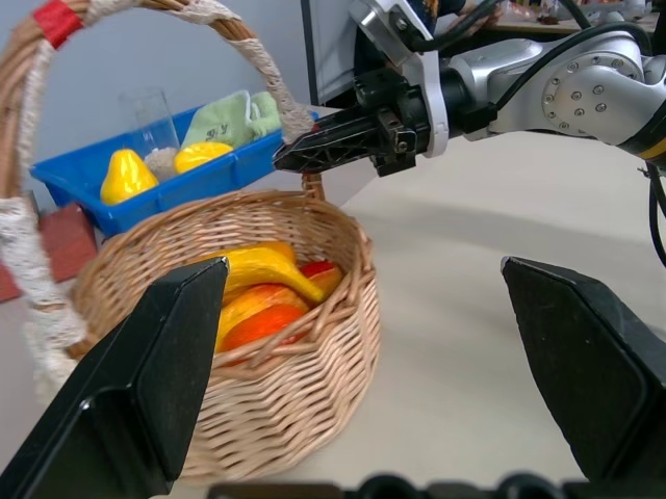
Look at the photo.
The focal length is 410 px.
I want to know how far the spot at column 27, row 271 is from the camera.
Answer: About 159 mm.
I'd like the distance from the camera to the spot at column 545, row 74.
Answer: About 249 mm.
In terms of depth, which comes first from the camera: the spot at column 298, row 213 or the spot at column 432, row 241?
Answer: The spot at column 298, row 213.
